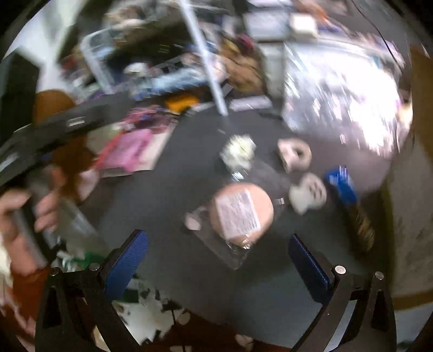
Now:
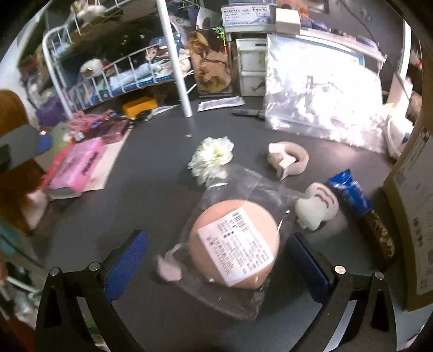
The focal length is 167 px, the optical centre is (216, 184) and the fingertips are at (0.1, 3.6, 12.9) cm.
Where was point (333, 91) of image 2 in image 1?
[345, 94]
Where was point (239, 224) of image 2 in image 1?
[243, 200]
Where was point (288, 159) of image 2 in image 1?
[291, 154]
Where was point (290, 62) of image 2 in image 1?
[305, 67]
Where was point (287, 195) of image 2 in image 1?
[284, 183]
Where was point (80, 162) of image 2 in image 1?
[131, 148]
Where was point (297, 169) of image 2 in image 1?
[301, 164]
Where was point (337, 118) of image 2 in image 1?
[347, 120]
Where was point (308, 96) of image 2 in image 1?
[322, 99]
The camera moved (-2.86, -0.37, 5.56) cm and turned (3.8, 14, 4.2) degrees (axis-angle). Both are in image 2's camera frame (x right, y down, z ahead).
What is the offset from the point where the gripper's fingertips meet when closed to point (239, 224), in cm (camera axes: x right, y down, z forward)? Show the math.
In image 1: (243, 200)
Lens distortion: small
Corrected for the turn = (243, 200) rotated by (-3.8, -14, -4.2) degrees = (204, 211)
Shift in x = 204 − 239 = -35 px
Pixels from centre = 204 − 216 = -12 px
Depth = (focal length × move right − pixels from centre × move ahead) / shift = (167 × (-2.86) − (-12) × 5.56) / (-35) = (-477.62 − (-66.72)) / (-35) = -410.9 / (-35) = 11.7 cm
Right of the camera = (x − centre x) × depth / focal length = (239 − 216) × 11.7 / 167 = 1.6 cm
Down from the camera = (y − centre y) × depth / focal length = (224 − 184) × 11.7 / 167 = 2.8 cm
Offset = (right, down, depth) − fingertips = (1.6, 2.8, 11.7) − (0.1, 3.6, 12.9) = (1.5, -0.8, -1.2) cm
Between the fingers? maybe
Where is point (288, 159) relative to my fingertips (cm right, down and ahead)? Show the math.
In image 1: (291, 154)
Lens distortion: small
Corrected for the turn = (291, 154) rotated by (-3.8, -14, -4.2) degrees = (244, 164)
Shift in x = 244 − 288 = -44 px
Pixels from centre = 244 − 216 = 28 px
Depth = (focal length × move right − pixels from centre × move ahead) / shift = (167 × (-2.86) − 28 × 5.56) / (-44) = (-477.62 − 155.68) / (-44) = -633.3 / (-44) = 14.4 cm
Right of the camera ≈ 6.7 cm
Down from the camera ≈ -2.3 cm
Offset = (right, down, depth) − fingertips = (6.7, -2.3, 14.4) − (0.1, 3.6, 12.9) = (6.6, -5.9, 1.5) cm
Between the fingers? no
